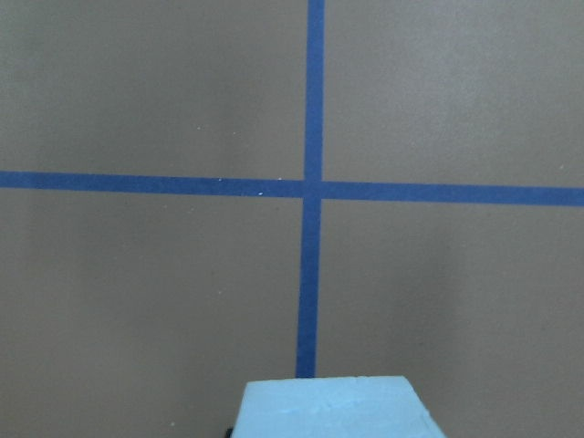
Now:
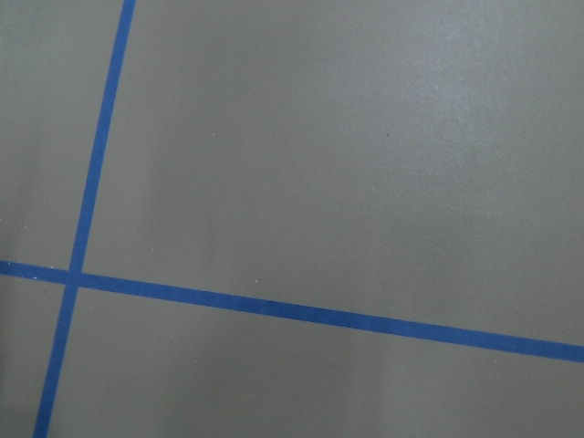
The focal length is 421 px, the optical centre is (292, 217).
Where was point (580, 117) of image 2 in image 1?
out of view
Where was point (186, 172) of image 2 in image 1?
[438, 46]
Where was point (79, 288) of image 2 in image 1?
[322, 201]
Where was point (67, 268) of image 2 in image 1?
[302, 178]
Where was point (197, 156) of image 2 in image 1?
[449, 26]
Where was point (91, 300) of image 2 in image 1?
[341, 214]
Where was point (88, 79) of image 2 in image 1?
out of view
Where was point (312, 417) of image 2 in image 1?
out of view
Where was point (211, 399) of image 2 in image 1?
[530, 321]
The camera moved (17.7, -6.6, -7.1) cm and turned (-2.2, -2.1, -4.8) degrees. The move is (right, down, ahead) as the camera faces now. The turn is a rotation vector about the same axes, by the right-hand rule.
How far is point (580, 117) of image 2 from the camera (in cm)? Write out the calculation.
Match in image 1: out of view, so can't triangulate
Estimated depth ≈ 28.3 cm
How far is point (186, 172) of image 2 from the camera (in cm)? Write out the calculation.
Match in image 1: (438, 46)
Lens distortion: small
Without the rotation = (438, 46) rotated by (2.2, 2.1, 4.8) degrees = (473, 38)
Shift in x = 473 - 186 = 287 px
Pixels from centre = 473 - 292 = 181 px
Depth = (focal length × move right - pixels from centre × move ahead) / shift = (421 × 17.7 - 181 × (-7.1)) / 287 = (7451.7 - (-1285.1)) / 287 = 8736.8 / 287 = 30.4 cm
